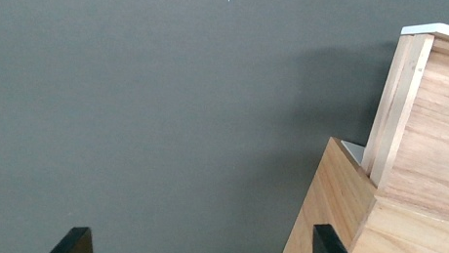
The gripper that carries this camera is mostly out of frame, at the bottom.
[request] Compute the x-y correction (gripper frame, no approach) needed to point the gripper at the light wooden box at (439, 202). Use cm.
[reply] Right: 27.0 centimetres, down: 8.1 centimetres.
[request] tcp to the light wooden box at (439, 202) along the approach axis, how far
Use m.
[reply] About 0.293 metres.
